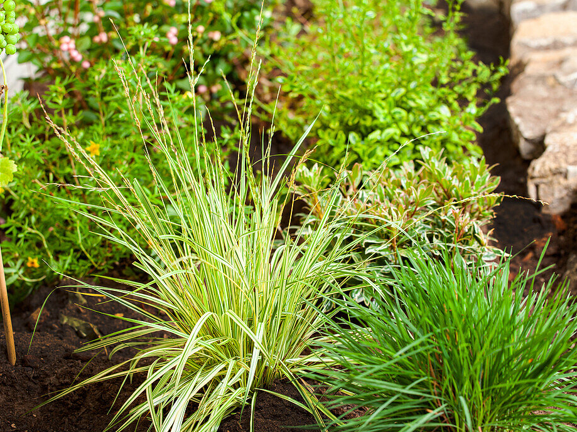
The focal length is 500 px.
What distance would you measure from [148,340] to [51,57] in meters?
2.29

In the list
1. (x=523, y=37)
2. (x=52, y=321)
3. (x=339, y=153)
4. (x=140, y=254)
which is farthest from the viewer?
(x=523, y=37)

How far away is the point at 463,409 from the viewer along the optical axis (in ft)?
3.66

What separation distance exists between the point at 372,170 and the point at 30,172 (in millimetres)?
1585

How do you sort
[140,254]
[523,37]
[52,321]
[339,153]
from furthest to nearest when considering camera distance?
[523,37] → [339,153] → [52,321] → [140,254]

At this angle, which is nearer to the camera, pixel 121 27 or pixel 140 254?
pixel 140 254

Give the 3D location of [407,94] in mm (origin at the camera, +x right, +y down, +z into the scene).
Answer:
(641, -654, 2677)

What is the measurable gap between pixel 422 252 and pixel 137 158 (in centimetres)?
139

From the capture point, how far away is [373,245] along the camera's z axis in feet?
6.34

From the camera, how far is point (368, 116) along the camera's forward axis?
267cm

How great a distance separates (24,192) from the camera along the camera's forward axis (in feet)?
6.96

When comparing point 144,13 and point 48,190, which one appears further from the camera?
point 144,13

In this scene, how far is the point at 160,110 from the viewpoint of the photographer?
1426mm

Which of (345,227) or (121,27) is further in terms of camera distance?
(121,27)

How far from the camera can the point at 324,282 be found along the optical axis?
5.26 ft

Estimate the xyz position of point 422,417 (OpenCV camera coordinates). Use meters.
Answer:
(0.28, 0.42, 1.03)

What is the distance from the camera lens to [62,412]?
155 centimetres

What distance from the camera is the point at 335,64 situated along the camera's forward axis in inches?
111

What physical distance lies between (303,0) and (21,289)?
418 centimetres

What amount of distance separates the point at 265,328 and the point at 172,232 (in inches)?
20.2

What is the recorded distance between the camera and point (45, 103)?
9.44 ft

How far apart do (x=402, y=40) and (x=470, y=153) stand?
0.77 m

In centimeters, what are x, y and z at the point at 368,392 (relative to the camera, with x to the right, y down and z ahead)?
(19, 43, 121)
